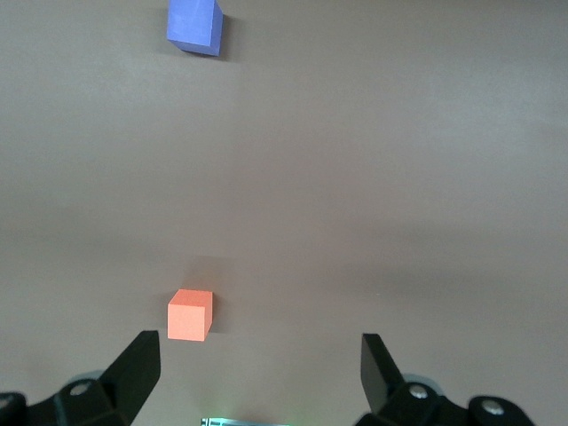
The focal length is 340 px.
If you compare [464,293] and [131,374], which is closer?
[131,374]

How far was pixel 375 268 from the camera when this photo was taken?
0.601 meters

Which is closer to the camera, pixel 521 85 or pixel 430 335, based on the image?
pixel 521 85

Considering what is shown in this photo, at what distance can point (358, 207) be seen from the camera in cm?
57.7

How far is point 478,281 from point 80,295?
2.343 feet

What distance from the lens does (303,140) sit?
0.552 meters

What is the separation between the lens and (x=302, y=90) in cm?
53.4

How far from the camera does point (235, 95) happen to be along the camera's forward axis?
53.6 cm

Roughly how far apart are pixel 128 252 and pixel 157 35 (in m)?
0.355

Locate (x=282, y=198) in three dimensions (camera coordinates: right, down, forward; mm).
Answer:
(-6, -27, 573)

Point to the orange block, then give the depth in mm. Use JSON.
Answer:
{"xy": [191, 315], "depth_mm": 559}

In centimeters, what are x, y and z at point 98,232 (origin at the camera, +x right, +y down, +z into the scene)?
(-32.4, 3.0, 58.7)

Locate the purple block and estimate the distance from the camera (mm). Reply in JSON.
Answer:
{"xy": [194, 26], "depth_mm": 459}

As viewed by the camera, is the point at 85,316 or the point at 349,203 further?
the point at 85,316

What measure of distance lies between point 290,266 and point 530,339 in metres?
0.469

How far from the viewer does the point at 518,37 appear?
516 mm

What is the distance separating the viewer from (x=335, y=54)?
523mm

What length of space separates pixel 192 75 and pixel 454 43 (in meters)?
0.405

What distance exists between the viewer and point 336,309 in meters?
0.619
